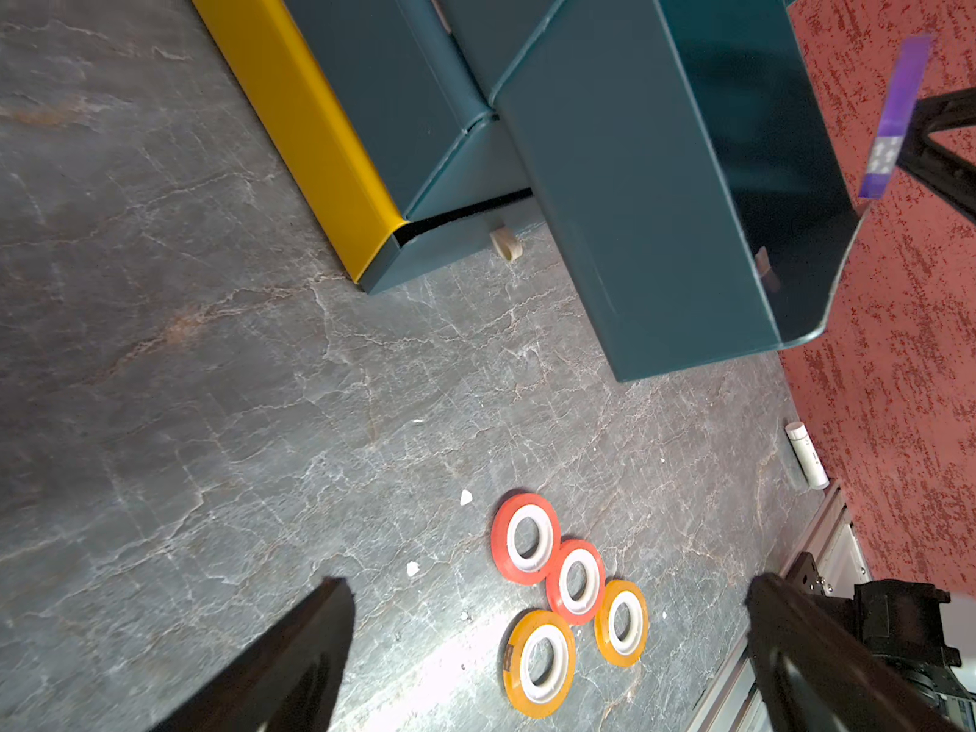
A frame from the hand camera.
depth at the roll at pixel (536, 699) (mm):
256
shift to point the gripper at the roll at pixel (536, 699) (mm; positive means left and down):
[9, 203]
